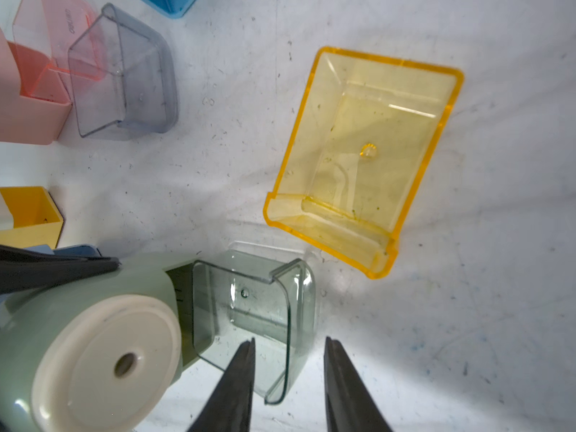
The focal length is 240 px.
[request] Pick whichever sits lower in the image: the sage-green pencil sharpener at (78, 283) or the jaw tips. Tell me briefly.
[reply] In the image, the jaw tips appear lower than the sage-green pencil sharpener at (78, 283).
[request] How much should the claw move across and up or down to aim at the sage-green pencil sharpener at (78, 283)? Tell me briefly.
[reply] 9.3cm to the left and 1.6cm up in the tool frame.
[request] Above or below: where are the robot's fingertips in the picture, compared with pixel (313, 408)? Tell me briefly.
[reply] The robot's fingertips appear above pixel (313, 408) in the picture.
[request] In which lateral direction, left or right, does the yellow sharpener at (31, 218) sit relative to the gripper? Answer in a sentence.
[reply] I'd say left.
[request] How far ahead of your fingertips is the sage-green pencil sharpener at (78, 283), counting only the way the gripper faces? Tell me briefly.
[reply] 1.9cm more.
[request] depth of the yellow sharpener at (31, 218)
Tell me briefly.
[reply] Somewhere near 21.3cm.
